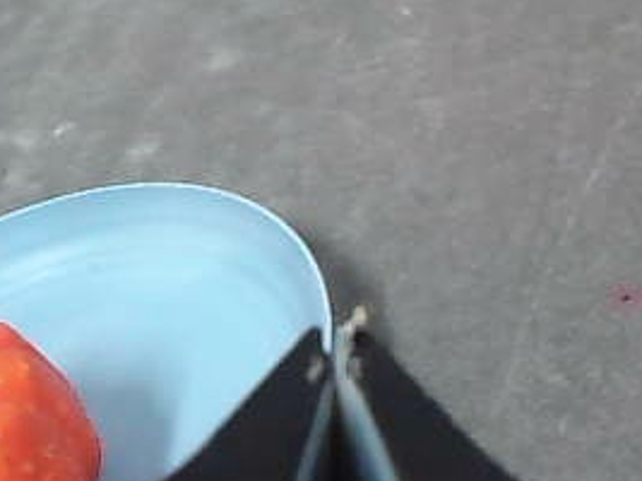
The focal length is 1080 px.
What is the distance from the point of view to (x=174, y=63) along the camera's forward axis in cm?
49.2

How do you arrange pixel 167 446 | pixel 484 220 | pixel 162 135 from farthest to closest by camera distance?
1. pixel 162 135
2. pixel 484 220
3. pixel 167 446

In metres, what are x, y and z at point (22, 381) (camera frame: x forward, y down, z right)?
(0.268, 0.034, -0.072)

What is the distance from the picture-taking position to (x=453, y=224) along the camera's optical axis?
339 mm

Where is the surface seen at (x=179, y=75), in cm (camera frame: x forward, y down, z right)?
(48.2, -7.4, -6.4)

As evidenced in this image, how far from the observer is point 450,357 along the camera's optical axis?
29.8cm

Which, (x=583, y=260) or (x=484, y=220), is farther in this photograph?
(x=484, y=220)

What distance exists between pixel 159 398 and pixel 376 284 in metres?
0.072

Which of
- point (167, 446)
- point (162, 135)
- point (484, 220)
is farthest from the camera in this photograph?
point (162, 135)

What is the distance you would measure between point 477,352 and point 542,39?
15.5 centimetres

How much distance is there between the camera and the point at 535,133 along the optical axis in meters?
0.360

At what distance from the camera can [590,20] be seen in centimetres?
40.1

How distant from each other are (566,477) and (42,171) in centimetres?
27.5

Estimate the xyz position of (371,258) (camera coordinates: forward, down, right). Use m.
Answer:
(0.340, 0.006, 0.016)

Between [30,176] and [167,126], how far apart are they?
61mm

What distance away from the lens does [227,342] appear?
1.073 feet

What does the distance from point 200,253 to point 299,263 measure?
54mm

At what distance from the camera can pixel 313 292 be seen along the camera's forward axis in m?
0.302

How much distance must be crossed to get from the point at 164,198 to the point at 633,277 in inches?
6.13

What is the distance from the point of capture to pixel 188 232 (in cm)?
36.0

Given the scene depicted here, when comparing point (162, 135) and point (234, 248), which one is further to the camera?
point (162, 135)

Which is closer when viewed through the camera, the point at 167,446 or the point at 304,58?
the point at 167,446

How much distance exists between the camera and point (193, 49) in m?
0.497
